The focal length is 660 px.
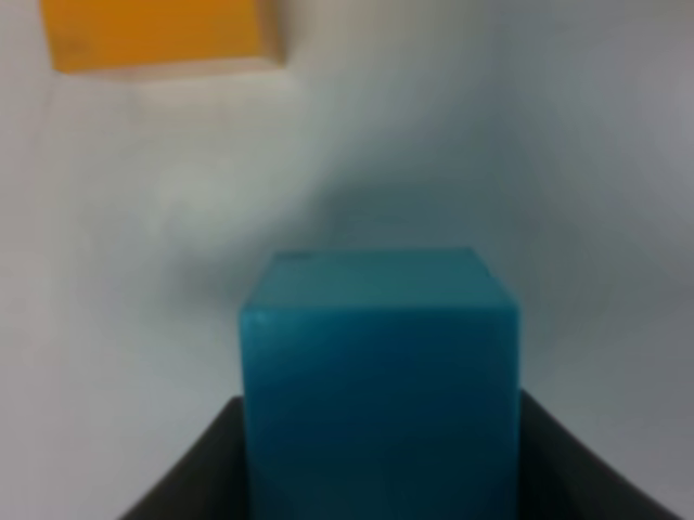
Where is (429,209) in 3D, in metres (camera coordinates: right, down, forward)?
(0.020, -0.013, 0.165)

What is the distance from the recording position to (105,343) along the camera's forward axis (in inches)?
6.90

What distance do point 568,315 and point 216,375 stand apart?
0.304 feet

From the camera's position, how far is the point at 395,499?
10.6 centimetres

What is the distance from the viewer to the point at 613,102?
15.9 centimetres

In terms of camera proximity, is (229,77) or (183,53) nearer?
(183,53)

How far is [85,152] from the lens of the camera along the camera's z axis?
165mm

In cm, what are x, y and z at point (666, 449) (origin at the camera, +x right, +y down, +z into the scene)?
(8.2, 4.9, 17.3)

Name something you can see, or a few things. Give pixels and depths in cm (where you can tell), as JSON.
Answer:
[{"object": "loose orange cube", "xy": [163, 33]}, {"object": "loose sky-blue cube", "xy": [380, 356], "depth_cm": 10.2}]

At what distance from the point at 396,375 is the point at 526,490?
0.104ft

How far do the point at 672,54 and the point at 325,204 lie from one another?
89mm

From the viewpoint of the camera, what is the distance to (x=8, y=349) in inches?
6.89

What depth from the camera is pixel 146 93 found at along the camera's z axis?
0.161 metres

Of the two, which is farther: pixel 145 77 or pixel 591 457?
pixel 145 77

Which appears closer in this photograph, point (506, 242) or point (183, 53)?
point (183, 53)

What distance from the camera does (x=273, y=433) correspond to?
0.343 ft

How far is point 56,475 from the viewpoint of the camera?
0.183m

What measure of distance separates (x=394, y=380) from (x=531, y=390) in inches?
3.22
